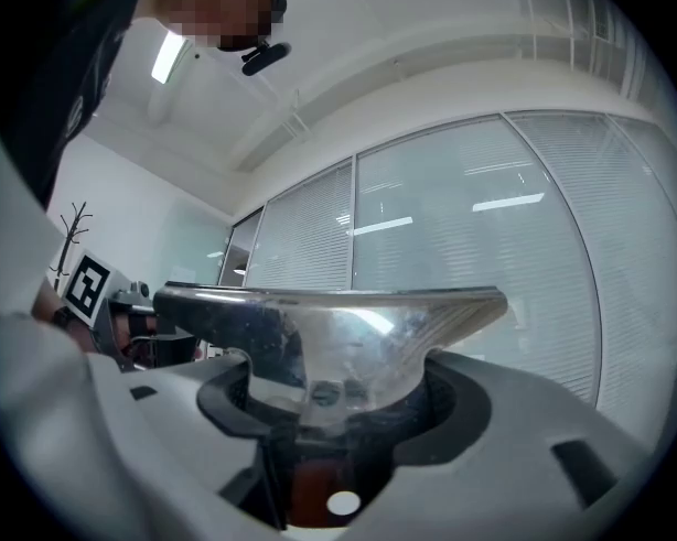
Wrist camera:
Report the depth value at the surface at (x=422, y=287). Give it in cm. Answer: It's 64.9 centimeters away.
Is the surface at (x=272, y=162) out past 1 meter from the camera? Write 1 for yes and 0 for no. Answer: 1
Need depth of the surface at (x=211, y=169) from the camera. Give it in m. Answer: About 2.079 meters from the camera.
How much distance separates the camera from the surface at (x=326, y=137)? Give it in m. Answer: 1.511 meters or so.
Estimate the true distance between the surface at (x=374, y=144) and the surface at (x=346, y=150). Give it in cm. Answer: About 27.9 centimeters.
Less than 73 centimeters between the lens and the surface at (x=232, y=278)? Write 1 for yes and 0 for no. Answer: 0
